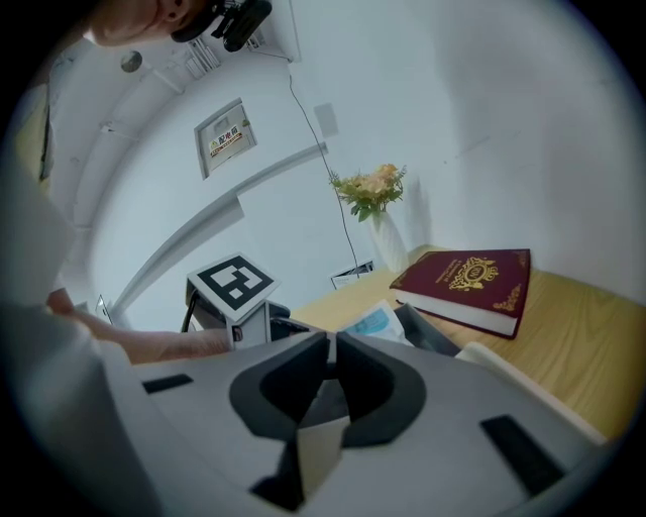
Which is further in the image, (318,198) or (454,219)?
(318,198)

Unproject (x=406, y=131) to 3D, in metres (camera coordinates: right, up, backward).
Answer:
(0.219, 0.343, -0.316)

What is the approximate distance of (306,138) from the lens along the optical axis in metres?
0.796

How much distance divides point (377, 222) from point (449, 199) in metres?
0.195

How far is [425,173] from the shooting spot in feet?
1.112

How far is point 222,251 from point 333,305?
1.023 m

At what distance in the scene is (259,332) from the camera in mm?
96

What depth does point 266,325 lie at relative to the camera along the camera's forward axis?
0.334ft

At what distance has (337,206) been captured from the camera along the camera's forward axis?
90.5 cm

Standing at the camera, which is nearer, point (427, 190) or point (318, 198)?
point (427, 190)

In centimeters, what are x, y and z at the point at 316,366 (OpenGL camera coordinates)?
(-0.6, -7.0, -8.5)

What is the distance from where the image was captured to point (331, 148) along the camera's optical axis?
0.835 meters

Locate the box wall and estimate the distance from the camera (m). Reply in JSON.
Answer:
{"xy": [431, 331], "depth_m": 0.144}

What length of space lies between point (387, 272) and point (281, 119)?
111.5 centimetres

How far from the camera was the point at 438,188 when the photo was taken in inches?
12.53

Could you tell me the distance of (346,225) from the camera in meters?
0.922

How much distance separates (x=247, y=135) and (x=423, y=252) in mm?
1271

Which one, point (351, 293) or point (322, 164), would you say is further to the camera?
point (322, 164)
